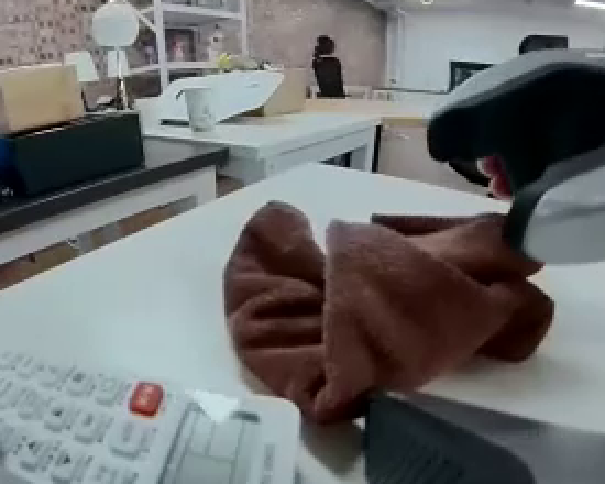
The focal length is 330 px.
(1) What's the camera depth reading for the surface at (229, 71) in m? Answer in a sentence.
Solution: The distance between the lens and the surface at (229, 71) is 1.03 meters.
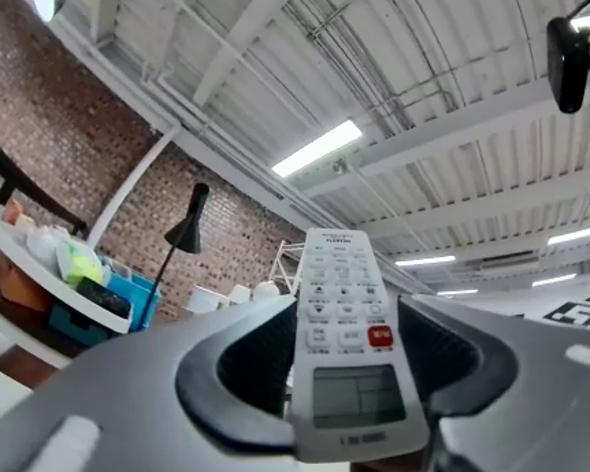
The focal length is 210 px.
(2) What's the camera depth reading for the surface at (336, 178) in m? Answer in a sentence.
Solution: The distance between the lens and the surface at (336, 178) is 2.49 meters.
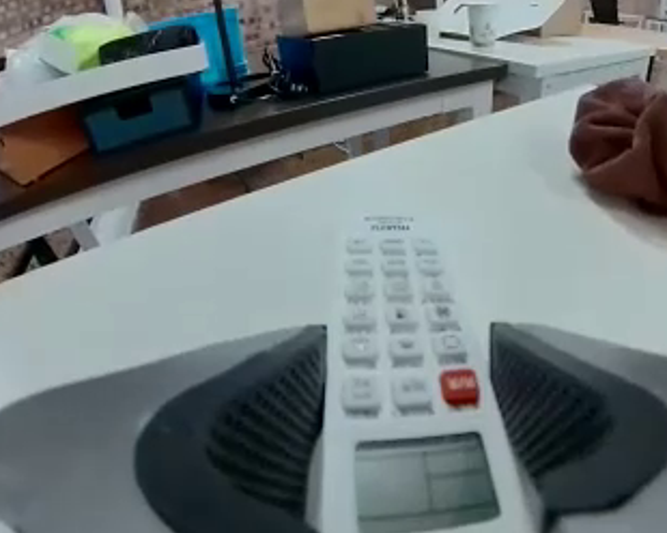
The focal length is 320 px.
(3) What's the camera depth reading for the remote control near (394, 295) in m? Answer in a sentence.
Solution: The distance between the lens and the remote control near (394, 295) is 0.11 meters.
